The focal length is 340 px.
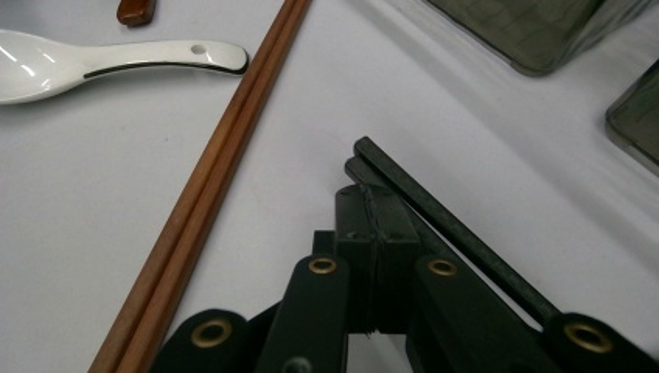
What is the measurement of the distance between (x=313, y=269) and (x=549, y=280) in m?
0.079

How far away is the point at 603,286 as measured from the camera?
100 millimetres

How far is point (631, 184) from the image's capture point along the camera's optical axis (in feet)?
0.375

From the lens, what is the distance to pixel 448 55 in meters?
0.148

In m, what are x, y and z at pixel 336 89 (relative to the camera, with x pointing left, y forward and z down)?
(-0.003, 0.144, -0.042)

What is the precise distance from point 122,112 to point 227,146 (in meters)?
0.059

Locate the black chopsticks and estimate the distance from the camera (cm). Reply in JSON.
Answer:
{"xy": [446, 223], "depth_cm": 9.1}

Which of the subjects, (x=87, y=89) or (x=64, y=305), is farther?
(x=87, y=89)

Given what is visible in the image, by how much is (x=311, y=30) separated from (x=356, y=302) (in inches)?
5.32

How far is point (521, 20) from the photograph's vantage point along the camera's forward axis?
12.7cm

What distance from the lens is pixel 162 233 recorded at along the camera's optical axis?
4.46 inches

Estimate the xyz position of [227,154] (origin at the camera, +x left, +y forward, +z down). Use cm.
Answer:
(3.8, 12.6, -1.2)

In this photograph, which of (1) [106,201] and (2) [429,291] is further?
(1) [106,201]

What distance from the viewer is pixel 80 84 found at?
0.519ft

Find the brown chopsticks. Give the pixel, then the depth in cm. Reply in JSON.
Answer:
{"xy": [210, 179], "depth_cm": 12.1}

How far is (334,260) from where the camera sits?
0.235 feet

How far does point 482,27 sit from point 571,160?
67 millimetres

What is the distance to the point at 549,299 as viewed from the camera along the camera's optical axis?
97 mm

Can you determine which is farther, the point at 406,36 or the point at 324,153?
the point at 406,36
